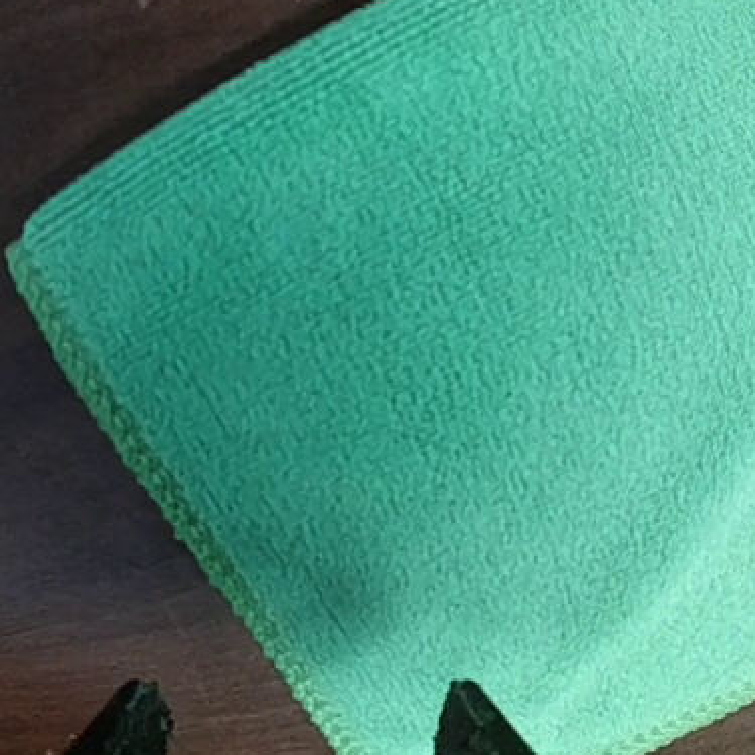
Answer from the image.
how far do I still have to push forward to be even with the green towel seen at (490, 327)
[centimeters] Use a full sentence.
The fingertips would draw level with the green towel after a forward move of 2.9 cm.

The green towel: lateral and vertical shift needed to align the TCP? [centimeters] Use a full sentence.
The lateral and vertical move bringing the gripper in line with the green towel is 2.8 cm right and 5.1 cm up.

